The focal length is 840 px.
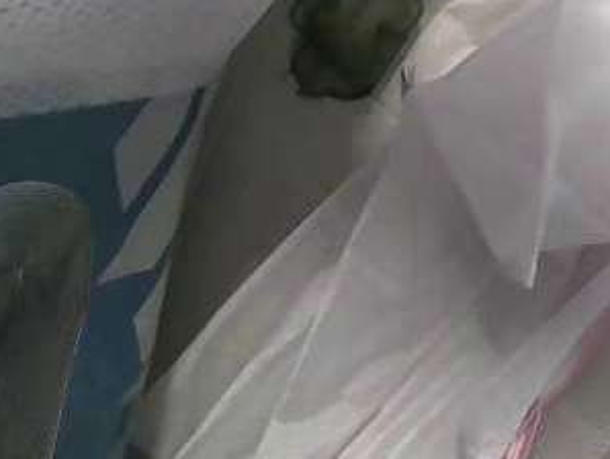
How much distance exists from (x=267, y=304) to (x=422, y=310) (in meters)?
0.138

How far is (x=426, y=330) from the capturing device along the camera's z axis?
48.2 cm

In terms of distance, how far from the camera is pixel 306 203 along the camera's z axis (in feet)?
1.890

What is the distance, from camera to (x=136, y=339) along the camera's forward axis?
0.506 m

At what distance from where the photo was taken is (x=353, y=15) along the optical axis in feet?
1.676

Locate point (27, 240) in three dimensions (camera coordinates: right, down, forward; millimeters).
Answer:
(-27, 1, 80)

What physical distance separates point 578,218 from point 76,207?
33.8cm

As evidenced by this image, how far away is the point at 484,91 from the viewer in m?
0.396

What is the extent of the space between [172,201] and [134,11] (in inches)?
6.28

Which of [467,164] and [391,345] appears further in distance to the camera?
[391,345]

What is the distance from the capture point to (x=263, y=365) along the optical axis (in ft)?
1.890

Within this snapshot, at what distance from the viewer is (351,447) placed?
527 millimetres

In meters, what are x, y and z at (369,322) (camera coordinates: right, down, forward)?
(0.039, 0.056, 0.508)

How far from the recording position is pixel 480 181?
40.3cm

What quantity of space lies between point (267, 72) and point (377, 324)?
0.189 metres

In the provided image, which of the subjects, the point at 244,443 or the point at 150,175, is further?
the point at 244,443

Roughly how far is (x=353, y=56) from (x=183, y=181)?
13.7cm

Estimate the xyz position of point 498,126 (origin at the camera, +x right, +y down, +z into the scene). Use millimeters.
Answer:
(92, -49, 394)

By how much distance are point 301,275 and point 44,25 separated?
0.293 m

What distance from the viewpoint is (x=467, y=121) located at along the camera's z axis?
15.83 inches
